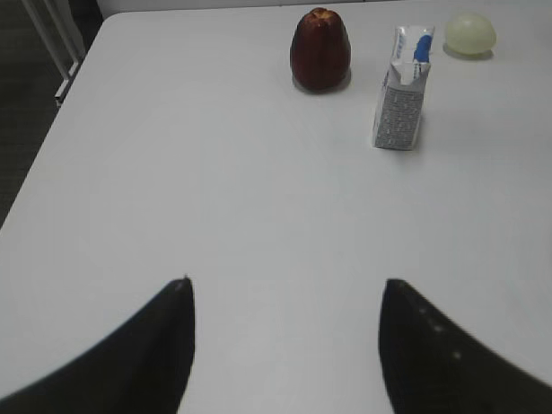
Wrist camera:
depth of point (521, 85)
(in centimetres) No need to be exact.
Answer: approximately 52 centimeters
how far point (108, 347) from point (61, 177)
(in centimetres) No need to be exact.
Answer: approximately 39 centimeters
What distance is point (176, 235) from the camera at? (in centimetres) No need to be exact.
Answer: approximately 39 centimeters
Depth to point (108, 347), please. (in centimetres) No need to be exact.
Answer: approximately 8 centimeters
